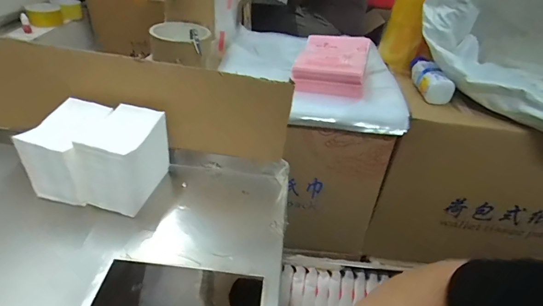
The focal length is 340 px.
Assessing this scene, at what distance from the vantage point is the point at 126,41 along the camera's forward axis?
118.2cm

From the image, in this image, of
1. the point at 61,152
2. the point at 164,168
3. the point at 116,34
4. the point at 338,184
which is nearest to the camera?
the point at 61,152

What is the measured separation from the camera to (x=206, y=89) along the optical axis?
46.7cm

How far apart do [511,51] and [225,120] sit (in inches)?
22.73

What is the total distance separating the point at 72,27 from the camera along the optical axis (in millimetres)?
1096

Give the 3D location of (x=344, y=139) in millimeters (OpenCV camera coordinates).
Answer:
(130, -23, 600)

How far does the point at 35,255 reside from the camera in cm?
41.2

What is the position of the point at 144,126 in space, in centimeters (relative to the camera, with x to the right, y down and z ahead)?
(-16.3, -3.3, 43.6)

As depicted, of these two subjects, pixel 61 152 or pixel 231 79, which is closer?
pixel 61 152

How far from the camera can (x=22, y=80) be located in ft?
1.52

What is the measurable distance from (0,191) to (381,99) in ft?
1.92

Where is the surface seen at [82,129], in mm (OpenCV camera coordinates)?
(-233, -29, 419)

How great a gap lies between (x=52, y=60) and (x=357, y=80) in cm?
44.7

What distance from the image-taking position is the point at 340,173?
0.65 metres

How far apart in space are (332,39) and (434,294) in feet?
1.72

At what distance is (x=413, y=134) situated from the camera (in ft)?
1.95

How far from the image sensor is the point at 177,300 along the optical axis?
1.626ft

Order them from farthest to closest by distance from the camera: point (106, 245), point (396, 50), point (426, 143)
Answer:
point (396, 50), point (426, 143), point (106, 245)

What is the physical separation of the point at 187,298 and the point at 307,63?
1.412 feet

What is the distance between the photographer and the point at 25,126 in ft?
1.67

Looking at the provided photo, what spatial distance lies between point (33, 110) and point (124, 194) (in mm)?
207

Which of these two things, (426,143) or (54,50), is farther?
(426,143)

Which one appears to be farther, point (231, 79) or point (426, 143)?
point (426, 143)
